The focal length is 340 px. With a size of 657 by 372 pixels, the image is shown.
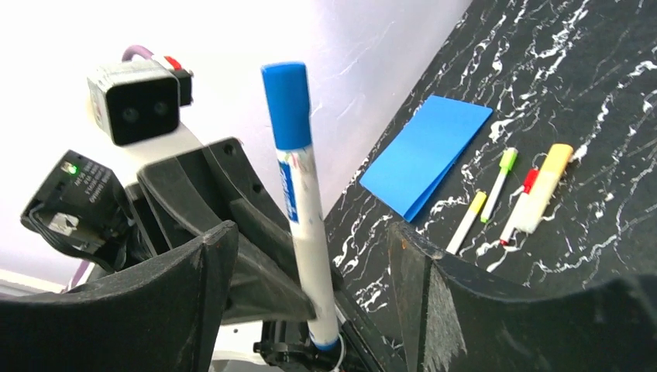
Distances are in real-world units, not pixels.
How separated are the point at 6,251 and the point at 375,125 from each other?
28.64 inches

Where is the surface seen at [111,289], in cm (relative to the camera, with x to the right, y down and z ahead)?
(-4.8, 2.2, 7.3)

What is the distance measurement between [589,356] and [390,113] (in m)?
0.764

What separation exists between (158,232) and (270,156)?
1.659 feet

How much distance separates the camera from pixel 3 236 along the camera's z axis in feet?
1.806

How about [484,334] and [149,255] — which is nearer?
[484,334]

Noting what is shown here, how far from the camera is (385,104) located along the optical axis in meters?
0.765

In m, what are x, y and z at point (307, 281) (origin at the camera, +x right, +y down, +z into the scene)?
(-0.010, 0.043, 0.155)

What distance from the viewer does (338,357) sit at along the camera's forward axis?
502mm

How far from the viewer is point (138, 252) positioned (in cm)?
26.2

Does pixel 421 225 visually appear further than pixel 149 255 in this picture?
Yes

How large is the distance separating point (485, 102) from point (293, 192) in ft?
1.712

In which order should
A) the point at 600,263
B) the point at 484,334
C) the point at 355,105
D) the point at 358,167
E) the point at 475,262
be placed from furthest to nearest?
the point at 358,167, the point at 355,105, the point at 475,262, the point at 600,263, the point at 484,334

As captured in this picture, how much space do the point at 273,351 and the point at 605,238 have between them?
40.1 cm

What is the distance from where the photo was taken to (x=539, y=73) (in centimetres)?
50.3

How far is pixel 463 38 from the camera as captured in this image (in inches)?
26.76

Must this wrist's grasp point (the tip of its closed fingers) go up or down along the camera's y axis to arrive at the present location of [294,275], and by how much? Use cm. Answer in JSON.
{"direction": "down", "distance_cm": 2.8}

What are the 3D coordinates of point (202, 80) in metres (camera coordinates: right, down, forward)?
(-0.226, -0.195, 0.598)

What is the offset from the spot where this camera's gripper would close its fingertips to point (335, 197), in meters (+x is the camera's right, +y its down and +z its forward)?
(0.022, 0.000, 0.622)

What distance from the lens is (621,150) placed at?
37.3cm

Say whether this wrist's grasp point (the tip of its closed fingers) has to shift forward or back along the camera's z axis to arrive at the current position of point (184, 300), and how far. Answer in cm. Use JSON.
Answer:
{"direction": "back", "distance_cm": 6.0}

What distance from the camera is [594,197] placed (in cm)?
37.1

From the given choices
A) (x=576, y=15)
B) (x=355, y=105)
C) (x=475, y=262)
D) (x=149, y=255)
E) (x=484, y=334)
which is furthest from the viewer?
(x=355, y=105)

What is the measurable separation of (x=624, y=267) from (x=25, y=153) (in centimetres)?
80.7

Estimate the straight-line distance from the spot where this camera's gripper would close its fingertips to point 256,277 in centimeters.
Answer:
4.4

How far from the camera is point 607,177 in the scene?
0.371 metres

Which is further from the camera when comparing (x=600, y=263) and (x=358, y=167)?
(x=358, y=167)
